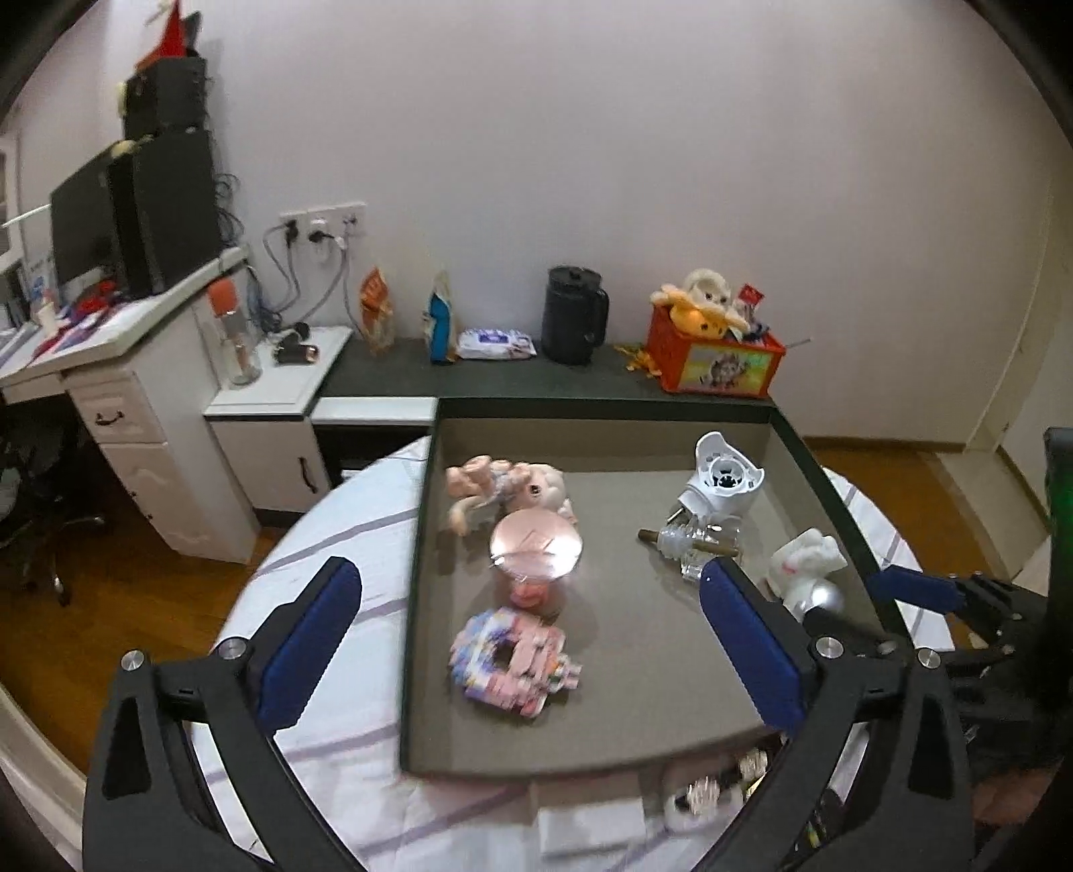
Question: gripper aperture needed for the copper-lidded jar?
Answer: 42 mm

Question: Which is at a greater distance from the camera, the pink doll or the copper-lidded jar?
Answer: the pink doll

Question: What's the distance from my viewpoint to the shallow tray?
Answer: 218 mm

